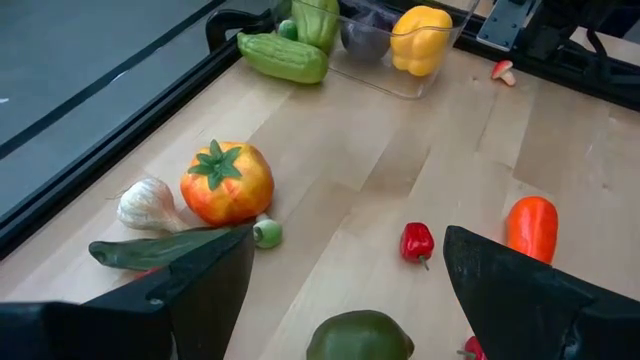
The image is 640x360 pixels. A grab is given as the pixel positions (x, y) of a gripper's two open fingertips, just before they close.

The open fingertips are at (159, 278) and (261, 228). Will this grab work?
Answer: No

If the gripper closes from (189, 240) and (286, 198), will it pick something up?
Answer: No

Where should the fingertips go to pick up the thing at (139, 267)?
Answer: [[180, 207], [277, 175]]

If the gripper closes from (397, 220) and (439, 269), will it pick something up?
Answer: Yes

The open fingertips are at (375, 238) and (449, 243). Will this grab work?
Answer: Yes

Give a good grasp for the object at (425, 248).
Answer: [[387, 244], [438, 247]]

